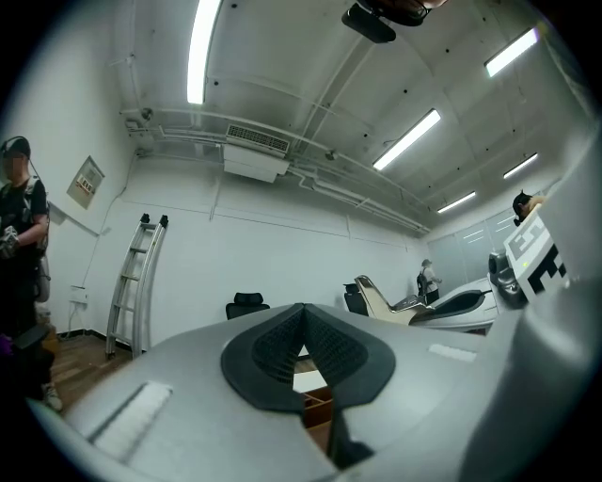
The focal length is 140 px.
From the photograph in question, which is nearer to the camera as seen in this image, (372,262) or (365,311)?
(365,311)

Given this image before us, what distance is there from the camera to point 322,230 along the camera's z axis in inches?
296.87

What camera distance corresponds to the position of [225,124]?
4890 millimetres

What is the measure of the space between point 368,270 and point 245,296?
22.090 feet

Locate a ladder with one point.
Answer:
(133, 283)

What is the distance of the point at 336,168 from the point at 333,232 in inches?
134.66

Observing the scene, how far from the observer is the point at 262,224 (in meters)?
6.213

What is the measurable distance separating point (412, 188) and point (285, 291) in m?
12.148

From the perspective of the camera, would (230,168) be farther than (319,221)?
No

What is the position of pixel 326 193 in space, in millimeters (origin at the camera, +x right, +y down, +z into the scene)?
(967, -2273, 6972)

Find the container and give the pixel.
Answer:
(317,404)

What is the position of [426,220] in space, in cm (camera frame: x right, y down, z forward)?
(1251.5, -186.3, 1243.8)

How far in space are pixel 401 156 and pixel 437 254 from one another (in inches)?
403.64

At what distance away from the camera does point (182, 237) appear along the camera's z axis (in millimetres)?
4524

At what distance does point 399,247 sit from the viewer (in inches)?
407.88

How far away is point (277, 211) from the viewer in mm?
6783

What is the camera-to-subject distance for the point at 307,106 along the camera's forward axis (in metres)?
4.585

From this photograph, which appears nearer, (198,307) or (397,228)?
(198,307)

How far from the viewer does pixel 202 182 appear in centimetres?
556.2
